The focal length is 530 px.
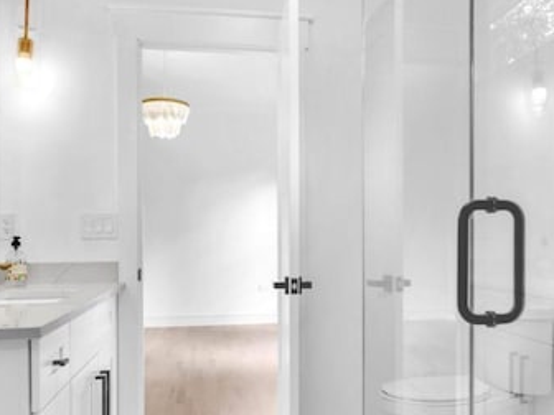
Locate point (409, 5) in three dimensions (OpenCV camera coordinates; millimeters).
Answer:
(374, -561, 1498)

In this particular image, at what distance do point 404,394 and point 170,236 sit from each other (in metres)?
4.94

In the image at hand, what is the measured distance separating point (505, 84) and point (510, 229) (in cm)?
34

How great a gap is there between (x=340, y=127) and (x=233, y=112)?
12.3 feet

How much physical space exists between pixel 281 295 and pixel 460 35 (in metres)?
1.34

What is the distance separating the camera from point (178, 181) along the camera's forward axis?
20.3ft

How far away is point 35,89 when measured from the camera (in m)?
2.54

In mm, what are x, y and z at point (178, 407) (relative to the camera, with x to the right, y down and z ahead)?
(-610, 1259, 3287)

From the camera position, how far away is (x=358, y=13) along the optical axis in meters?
2.73

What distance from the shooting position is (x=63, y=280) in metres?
2.47

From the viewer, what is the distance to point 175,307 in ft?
20.0

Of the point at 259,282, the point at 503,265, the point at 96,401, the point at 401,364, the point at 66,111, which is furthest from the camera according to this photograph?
the point at 259,282

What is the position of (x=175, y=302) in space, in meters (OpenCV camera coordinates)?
(-1.15, 1.10, 6.10)

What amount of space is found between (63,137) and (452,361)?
80.3 inches

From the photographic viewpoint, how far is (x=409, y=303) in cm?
148

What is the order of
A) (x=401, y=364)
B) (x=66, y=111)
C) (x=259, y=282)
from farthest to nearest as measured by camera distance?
1. (x=259, y=282)
2. (x=66, y=111)
3. (x=401, y=364)

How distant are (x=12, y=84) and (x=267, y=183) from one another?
12.9ft

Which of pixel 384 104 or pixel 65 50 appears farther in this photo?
pixel 65 50

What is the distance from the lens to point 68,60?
2560 millimetres

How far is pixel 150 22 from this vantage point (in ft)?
8.47

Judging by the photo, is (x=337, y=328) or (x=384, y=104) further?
(x=337, y=328)

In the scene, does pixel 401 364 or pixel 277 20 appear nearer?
pixel 401 364

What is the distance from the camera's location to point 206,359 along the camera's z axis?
14.8 ft
